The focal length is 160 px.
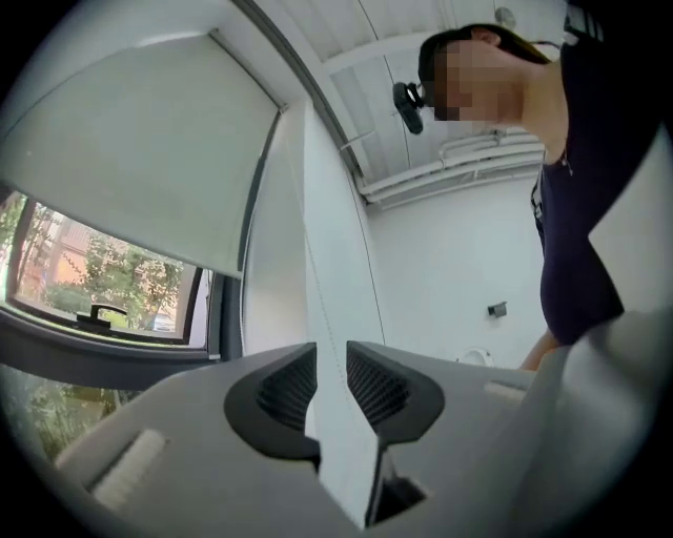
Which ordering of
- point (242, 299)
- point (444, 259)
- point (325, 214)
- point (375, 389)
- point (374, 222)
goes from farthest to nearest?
1. point (374, 222)
2. point (444, 259)
3. point (325, 214)
4. point (242, 299)
5. point (375, 389)

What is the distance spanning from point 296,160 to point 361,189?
1394 millimetres

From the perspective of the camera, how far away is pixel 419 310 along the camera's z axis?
148.6 cm

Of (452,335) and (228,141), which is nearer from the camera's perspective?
(228,141)

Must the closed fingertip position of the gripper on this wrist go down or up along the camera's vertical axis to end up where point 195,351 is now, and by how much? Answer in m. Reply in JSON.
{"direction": "down", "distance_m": 0.160}

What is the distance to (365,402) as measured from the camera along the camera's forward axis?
0.08 m

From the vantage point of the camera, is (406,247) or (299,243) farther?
(406,247)

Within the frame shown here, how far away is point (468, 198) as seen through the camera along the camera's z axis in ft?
5.30

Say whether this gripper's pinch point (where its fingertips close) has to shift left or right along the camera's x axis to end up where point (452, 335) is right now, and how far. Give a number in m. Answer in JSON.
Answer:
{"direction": "right", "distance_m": 1.164}

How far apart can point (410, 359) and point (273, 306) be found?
34.3cm

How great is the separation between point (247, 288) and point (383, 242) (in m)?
1.75

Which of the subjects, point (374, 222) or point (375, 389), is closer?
point (375, 389)

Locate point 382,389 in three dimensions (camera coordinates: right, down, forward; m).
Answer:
(0.026, 0.065, 0.069)

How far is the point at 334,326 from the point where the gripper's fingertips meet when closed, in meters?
0.30

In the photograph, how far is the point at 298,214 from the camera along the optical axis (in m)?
0.41

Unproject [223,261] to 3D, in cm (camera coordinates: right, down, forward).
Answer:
(-30.8, -1.3, 39.8)

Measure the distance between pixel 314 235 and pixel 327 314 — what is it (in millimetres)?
208

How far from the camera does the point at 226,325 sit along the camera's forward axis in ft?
1.21

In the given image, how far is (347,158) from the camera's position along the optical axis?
1626 mm

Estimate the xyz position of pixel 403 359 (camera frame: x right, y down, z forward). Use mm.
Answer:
(37, 49, 71)

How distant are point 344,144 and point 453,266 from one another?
1.72m

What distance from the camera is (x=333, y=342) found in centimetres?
36.3

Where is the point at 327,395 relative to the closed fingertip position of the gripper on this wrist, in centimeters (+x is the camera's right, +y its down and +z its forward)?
(-1.8, 22.0, 16.8)

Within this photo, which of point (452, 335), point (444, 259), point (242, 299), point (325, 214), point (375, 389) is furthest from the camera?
point (444, 259)

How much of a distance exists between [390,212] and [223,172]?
6.496 ft

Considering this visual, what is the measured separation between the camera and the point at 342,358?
372 millimetres

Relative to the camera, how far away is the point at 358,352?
0.09m
